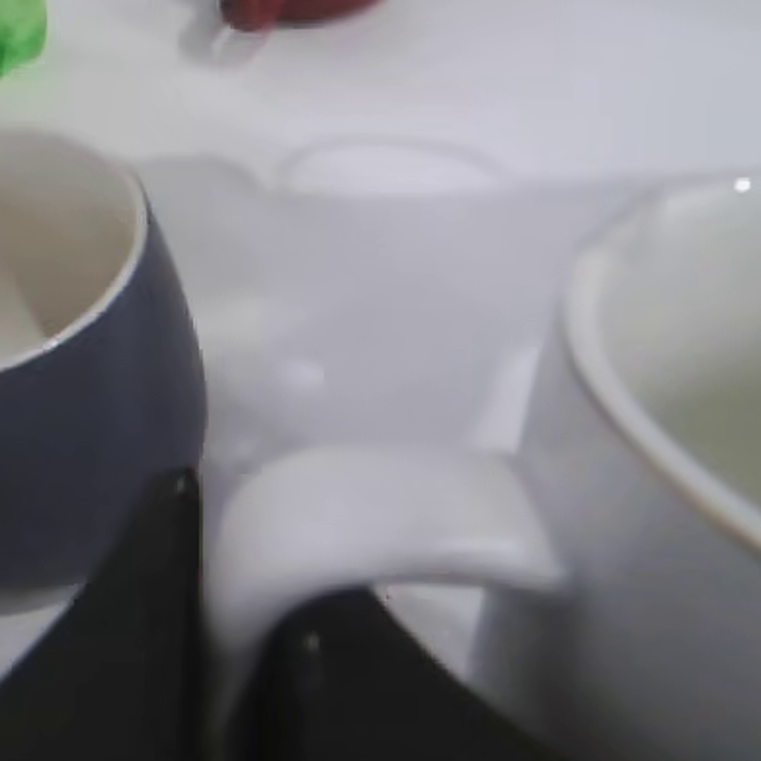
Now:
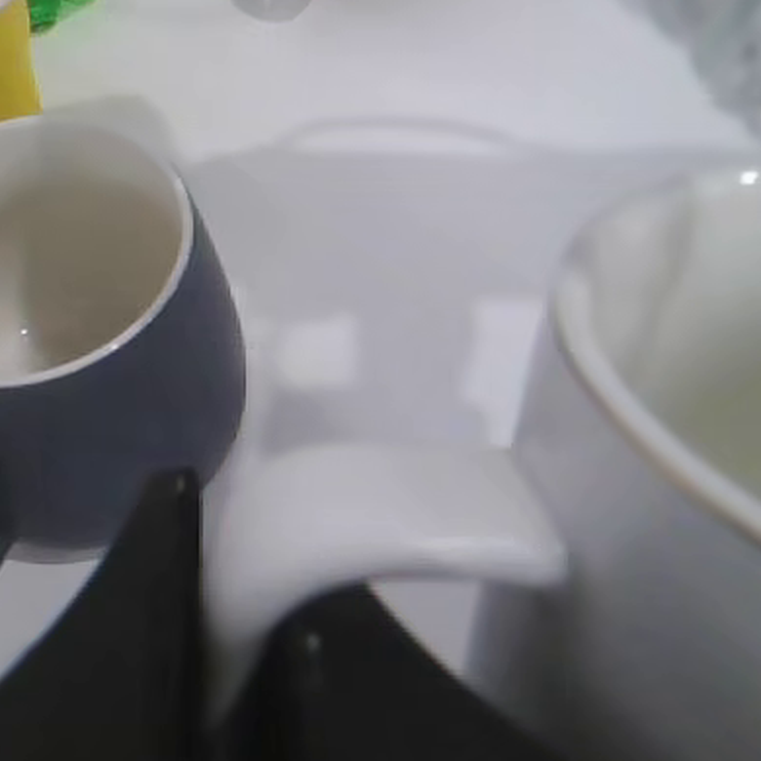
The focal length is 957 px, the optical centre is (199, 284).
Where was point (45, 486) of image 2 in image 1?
out of view
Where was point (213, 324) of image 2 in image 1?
[172, 328]
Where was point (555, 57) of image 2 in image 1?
[503, 95]
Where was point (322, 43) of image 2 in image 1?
[272, 88]
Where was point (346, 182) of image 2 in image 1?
[302, 214]
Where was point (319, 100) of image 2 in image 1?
[271, 139]
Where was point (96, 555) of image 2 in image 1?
[46, 602]
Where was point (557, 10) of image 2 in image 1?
[501, 53]
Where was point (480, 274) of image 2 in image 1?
[446, 297]
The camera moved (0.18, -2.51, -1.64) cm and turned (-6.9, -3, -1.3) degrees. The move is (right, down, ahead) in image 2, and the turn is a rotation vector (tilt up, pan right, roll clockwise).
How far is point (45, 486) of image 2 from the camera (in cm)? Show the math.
Same point in image 1: out of view, so can't triangulate
Depth by eye ≈ 21.9 cm
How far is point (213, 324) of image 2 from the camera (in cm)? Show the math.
Same point in image 1: (172, 328)
Lens distortion: small
Without the rotation = (172, 328) rotated by (6.9, 3, 1.3) degrees = (222, 213)
Shift in y = 213 - 324 = -111 px
Pixels from centre = 213 - 284 = -71 px
Depth = (focal length · move down - pixels from centre · move ahead) / shift = (957 · (-2.51) - (-71) · (-1.64)) / (-111) = (-2402.07 - 116.44) / (-111) = -2518.51 / (-111) = 22.7 cm
